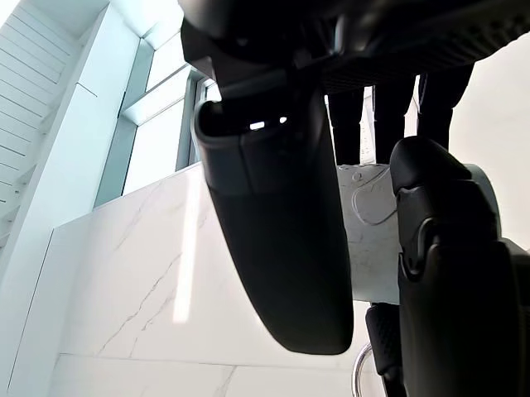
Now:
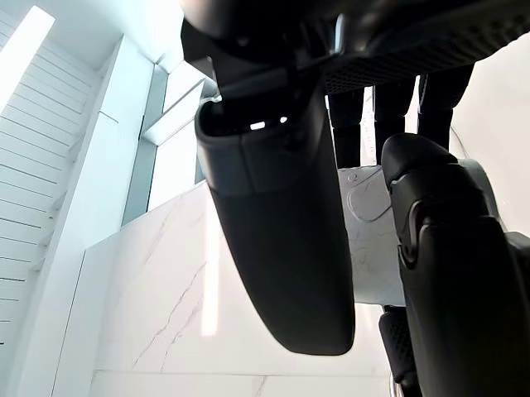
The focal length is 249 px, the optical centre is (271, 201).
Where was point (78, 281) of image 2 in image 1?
[44, 261]
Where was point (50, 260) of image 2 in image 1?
[14, 238]
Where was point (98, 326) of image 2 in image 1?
[65, 309]
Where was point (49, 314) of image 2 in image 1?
[11, 293]
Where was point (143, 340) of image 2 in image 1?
[112, 325]
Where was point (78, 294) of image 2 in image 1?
[43, 275]
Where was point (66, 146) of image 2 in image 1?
[38, 117]
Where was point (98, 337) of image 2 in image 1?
[63, 320]
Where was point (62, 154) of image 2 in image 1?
[33, 124]
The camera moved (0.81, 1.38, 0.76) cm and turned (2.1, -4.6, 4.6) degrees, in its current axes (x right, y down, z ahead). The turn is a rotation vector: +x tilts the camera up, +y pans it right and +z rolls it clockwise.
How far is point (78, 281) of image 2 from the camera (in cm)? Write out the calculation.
In image 1: (44, 261)
Lens distortion: small
Corrected for the turn = (44, 261) rotated by (-2.1, 4.6, -4.6) degrees = (82, 283)
Parallax in x = 82 - 78 = 4 px, too small to triangulate
Estimated depth ≈ 135.6 cm
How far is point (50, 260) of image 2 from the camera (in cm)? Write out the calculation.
In image 1: (14, 238)
Lens distortion: small
Corrected for the turn = (14, 238) rotated by (-2.1, 4.6, -4.6) degrees = (54, 263)
Parallax in x = 54 - 50 = 4 px, too small to triangulate
Estimated depth ≈ 129.9 cm
